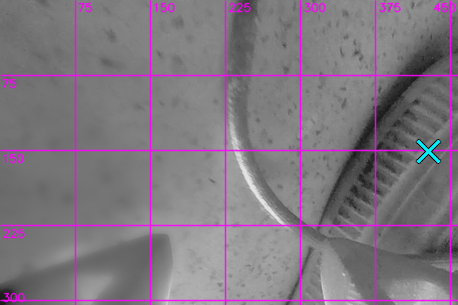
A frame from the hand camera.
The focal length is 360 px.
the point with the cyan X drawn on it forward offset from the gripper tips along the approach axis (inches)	1.8
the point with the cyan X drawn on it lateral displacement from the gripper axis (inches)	right 2.6
